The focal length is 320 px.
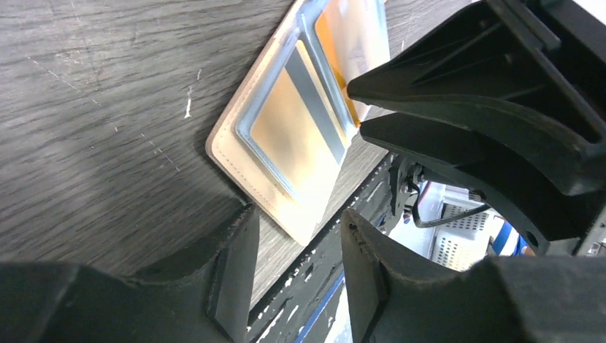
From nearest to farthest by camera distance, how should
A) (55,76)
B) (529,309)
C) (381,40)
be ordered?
(529,309)
(55,76)
(381,40)

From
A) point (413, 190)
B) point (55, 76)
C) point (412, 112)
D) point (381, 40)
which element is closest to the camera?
point (55, 76)

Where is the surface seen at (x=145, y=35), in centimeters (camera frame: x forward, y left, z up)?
(9.2, 4.6, 4.0)

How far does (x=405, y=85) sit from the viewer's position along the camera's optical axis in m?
0.158

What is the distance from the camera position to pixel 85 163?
8.5 centimetres

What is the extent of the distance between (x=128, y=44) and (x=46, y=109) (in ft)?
0.090

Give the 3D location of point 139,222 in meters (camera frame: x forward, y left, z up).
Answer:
(0.103, 0.054, -0.017)

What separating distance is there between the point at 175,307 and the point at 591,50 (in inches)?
6.02

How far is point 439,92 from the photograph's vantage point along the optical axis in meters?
0.145

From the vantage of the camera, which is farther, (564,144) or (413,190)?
(413,190)

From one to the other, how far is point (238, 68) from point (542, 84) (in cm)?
11.3

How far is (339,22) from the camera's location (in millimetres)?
168

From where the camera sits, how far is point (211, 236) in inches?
4.04

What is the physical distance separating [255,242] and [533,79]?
4.97 inches

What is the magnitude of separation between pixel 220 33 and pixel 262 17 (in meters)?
0.025

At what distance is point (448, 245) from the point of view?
73.9 cm

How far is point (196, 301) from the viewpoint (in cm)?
6.2

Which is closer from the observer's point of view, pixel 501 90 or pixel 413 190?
pixel 501 90

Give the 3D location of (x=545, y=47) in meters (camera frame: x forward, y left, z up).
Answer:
(0.119, -0.092, 0.047)

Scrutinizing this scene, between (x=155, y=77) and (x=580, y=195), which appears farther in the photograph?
(x=580, y=195)

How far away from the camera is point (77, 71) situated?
7.9 centimetres

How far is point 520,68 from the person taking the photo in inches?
4.94

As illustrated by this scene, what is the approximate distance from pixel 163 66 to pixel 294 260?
0.145m
